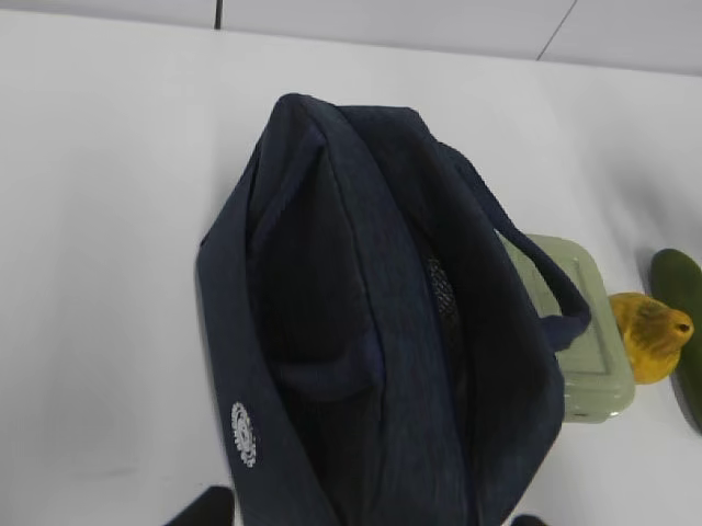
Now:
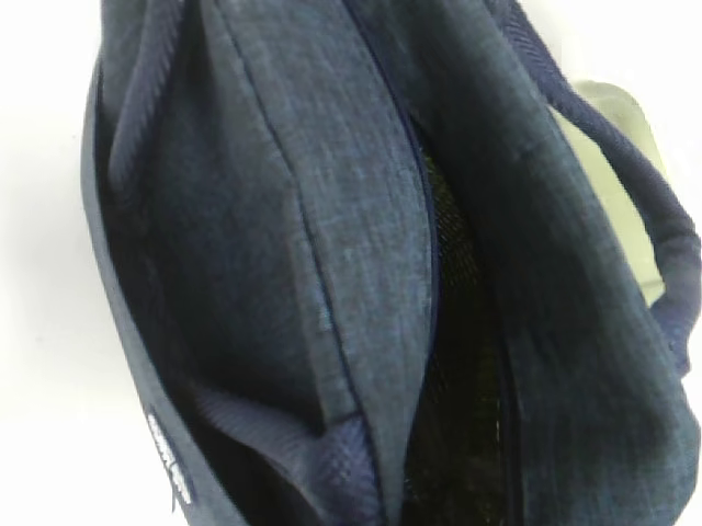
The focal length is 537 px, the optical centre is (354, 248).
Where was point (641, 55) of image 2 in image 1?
[586, 220]
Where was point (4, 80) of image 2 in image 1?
[155, 149]
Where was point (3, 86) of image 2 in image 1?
[153, 152]
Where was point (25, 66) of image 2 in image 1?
[171, 144]
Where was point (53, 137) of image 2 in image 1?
[176, 188]
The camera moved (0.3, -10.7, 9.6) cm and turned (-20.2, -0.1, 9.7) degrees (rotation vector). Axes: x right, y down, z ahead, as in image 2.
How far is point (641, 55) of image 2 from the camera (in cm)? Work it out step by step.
In image 1: (586, 220)
Lens distortion: small
Without the rotation = (586, 220) rotated by (20.2, 0.1, -9.7) degrees = (585, -26)
Shift in y = -26 − 55 = -81 px
Pixels from centre = -26 − 248 = -274 px
Depth = (focal length × move down − pixels from centre × move ahead) / shift = (537 × (-10.7) − (-274) × 9.6) / (-81) = (-5745.9 − (-2630.4)) / (-81) = -3115.5 / (-81) = 38.5 cm
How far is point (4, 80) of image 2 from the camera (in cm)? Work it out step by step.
In image 1: (155, 149)
Lens distortion: small
Without the rotation = (155, 149) rotated by (20.2, 0.1, -9.7) degrees = (98, -26)
Shift in y = -26 − 80 = -106 px
Pixels from centre = -26 − 248 = -274 px
Depth = (focal length × move down − pixels from centre × move ahead) / shift = (537 × (-10.7) − (-274) × 9.6) / (-106) = (-5745.9 − (-2630.4)) / (-106) = -3115.5 / (-106) = 29.4 cm
